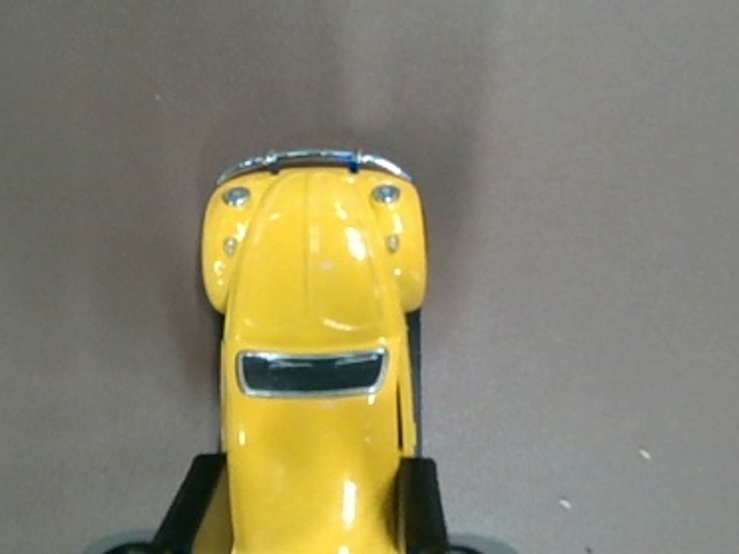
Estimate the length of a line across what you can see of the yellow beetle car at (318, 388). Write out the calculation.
True size ≈ 3.8 cm
Edges: (222, 388), (419, 388)
Size in pixels = 419 − 222 = 197 px
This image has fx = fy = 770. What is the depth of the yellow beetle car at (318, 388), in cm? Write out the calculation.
Depth = focal length × true size / size in pixels = 770 × 3.8 / 197 = 14.9 cm
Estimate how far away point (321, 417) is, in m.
0.143
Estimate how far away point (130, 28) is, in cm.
15.9
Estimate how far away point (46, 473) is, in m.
0.175
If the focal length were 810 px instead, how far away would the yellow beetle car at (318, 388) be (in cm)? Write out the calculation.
Depth = focal length × true size / size in pixels = 810 × 3.8 / 197 = 15.6 cm
